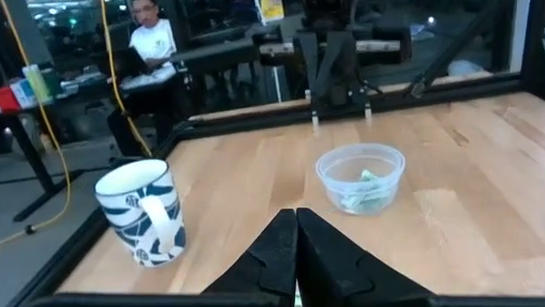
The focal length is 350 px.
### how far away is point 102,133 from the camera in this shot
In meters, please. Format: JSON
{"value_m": 3.38}

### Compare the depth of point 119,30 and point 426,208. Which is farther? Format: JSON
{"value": "point 119,30"}

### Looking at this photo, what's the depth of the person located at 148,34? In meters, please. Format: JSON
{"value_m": 2.22}

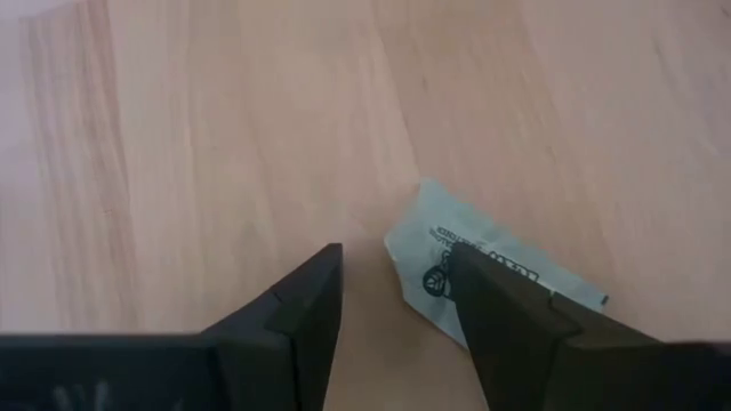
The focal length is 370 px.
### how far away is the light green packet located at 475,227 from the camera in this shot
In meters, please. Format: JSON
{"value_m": 0.10}

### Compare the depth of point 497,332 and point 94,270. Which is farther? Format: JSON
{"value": "point 94,270"}

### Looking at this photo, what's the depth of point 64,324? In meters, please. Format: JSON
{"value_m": 0.10}

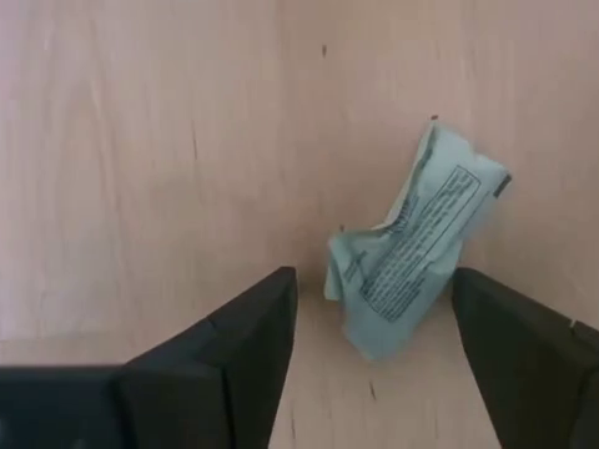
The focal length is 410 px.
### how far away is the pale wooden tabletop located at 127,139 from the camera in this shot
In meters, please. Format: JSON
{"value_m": 0.11}

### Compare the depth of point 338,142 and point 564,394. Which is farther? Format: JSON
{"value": "point 338,142"}

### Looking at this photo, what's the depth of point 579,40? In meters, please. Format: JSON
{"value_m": 0.09}

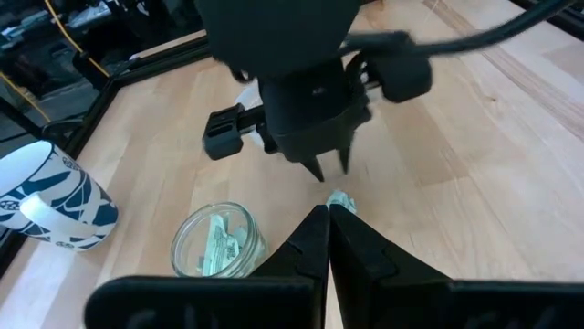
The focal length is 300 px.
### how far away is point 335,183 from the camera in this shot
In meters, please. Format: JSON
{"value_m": 0.29}

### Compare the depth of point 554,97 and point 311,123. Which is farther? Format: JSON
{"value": "point 554,97"}

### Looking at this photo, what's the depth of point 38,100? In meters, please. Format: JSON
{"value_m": 2.90}

